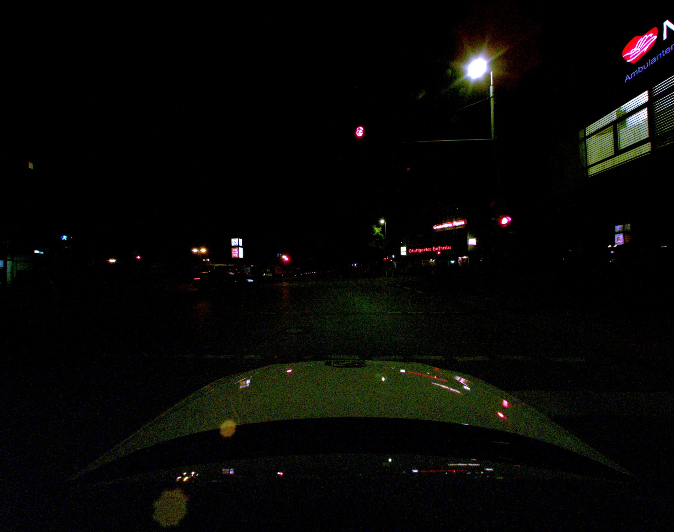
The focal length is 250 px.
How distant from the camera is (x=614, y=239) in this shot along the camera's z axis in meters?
13.5

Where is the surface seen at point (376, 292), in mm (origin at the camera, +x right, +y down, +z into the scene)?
(2057, 1622, 14767)

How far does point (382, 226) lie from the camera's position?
40149 millimetres

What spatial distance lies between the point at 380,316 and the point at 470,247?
98.5ft

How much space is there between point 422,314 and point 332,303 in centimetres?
399

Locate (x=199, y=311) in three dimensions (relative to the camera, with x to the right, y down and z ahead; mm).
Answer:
(-5183, 1692, 9193)

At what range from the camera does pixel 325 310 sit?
342 inches

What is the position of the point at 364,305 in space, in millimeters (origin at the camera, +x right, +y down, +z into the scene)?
(875, 1569, 9779)

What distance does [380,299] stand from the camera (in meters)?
11.6

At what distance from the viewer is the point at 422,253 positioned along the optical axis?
38.1m

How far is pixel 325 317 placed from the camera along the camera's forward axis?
7.65 metres

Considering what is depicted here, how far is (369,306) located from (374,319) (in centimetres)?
225

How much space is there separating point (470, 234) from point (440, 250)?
19.2 feet

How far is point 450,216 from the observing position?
34865 millimetres

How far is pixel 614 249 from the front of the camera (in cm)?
1345

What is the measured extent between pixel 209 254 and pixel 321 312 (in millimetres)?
26414

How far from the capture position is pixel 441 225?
35.6 metres
